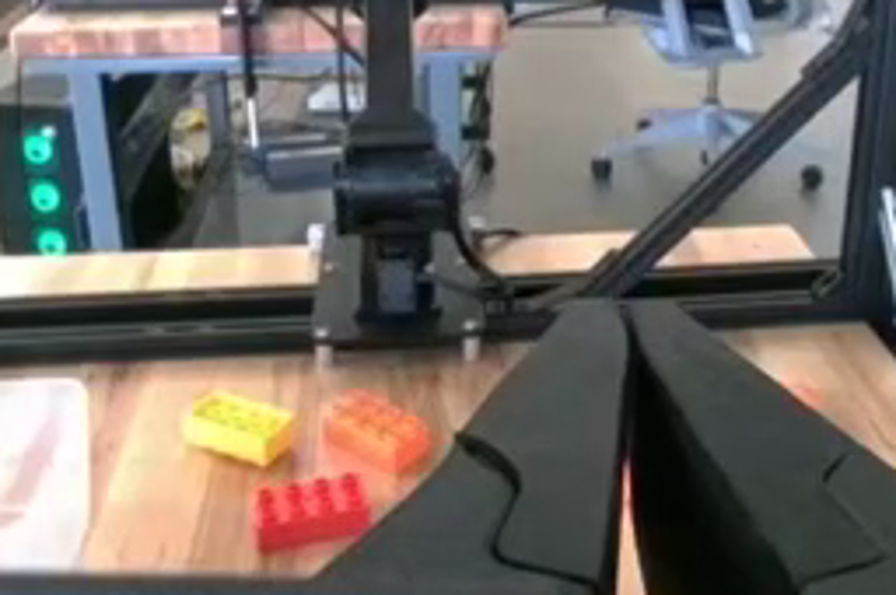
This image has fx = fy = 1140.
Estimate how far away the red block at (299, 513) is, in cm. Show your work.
Actual size ≈ 6.2 cm
Edges: (253, 522), (366, 501)
Apparent size = sqrt((366 - 253)^2 + (522 - 501)^2) = 115 px
Depth = focal length * actual size / apparent size = 1140 * 6.2 / 115 = 61.5 cm
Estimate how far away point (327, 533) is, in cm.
63.1
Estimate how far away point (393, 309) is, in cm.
82.1
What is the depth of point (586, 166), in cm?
336.1
